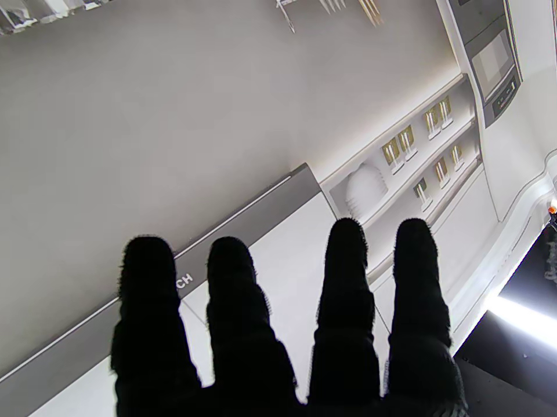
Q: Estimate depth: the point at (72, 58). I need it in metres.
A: 0.382
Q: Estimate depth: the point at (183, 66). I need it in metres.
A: 0.425
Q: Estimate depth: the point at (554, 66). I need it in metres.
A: 0.940
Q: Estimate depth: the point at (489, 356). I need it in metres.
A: 2.003
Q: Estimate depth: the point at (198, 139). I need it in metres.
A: 0.443
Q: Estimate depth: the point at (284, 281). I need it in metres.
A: 0.519
